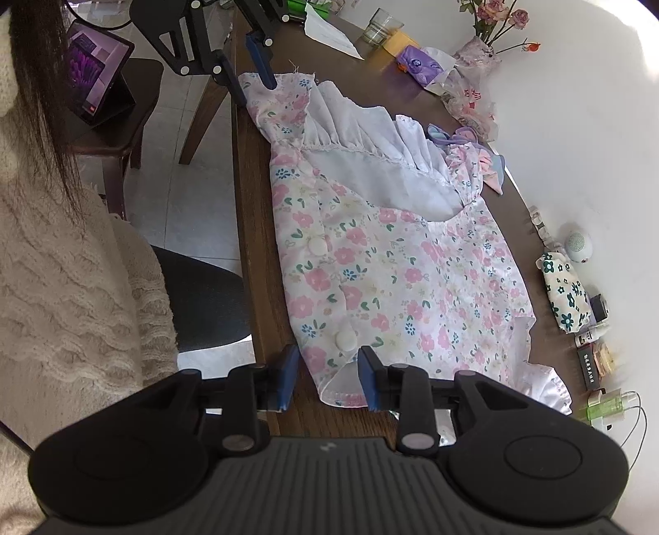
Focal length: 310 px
farther item, the surface at (526,210) vs the surface at (415,238) ... the surface at (526,210)
farther of the surface at (463,412) and the surface at (381,341) ... the surface at (381,341)
the surface at (245,417) range from camera ... 0.064 m
the surface at (442,319) depth (from camera) ... 0.244 m
depth of the surface at (569,402) ... 0.248 m
